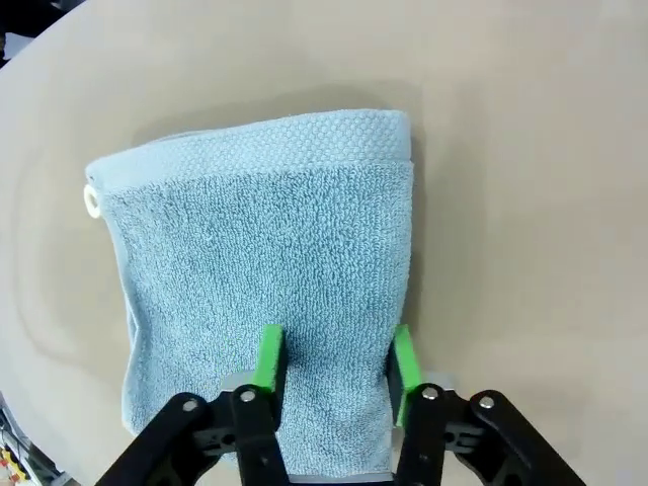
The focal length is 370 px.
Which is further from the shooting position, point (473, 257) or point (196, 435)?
point (473, 257)

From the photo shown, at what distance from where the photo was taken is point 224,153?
0.133 m

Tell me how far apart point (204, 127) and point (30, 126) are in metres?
0.211

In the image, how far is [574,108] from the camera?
0.115 meters

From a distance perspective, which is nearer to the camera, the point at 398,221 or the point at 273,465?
the point at 273,465

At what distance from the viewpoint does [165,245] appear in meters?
0.156

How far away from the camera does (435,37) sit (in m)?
0.127

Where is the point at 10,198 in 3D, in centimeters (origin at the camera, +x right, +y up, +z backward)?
(-32.1, 5.2, -27.0)

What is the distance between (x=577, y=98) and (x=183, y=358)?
220mm

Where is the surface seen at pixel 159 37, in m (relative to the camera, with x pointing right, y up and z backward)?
(-0.095, 0.121, -0.170)

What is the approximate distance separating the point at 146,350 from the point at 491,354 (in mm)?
178

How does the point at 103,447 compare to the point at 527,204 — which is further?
the point at 103,447

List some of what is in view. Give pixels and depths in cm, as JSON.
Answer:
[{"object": "towel", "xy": [264, 263], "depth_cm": 14.4}]

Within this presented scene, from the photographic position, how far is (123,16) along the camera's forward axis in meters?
0.176

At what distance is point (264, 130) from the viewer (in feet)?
0.414

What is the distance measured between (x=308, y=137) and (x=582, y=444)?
204mm

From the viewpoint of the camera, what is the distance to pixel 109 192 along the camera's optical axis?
15.6cm

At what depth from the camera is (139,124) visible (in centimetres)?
18.7
